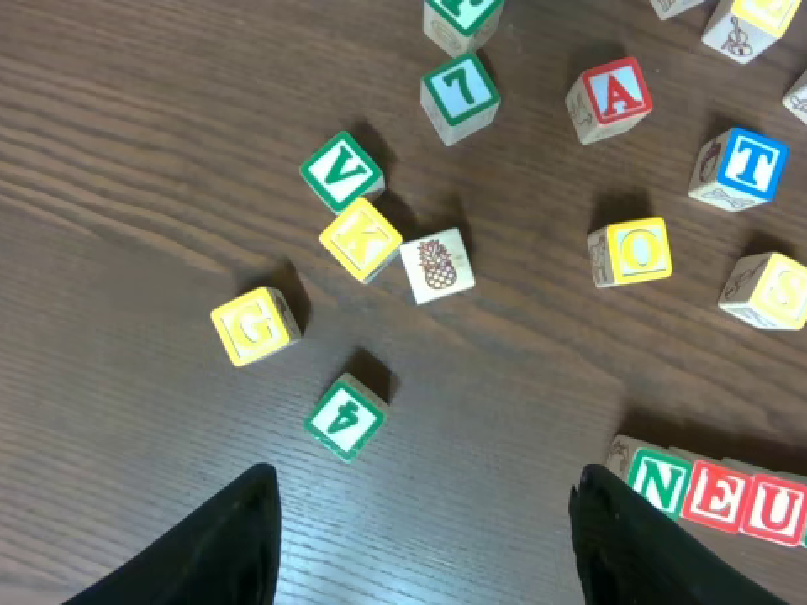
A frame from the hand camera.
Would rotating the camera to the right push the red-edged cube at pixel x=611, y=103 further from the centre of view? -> No
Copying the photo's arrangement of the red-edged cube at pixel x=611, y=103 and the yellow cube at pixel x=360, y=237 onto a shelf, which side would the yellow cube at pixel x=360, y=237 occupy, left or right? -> Left
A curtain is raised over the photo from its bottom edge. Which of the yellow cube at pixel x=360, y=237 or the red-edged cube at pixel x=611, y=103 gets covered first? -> The yellow cube
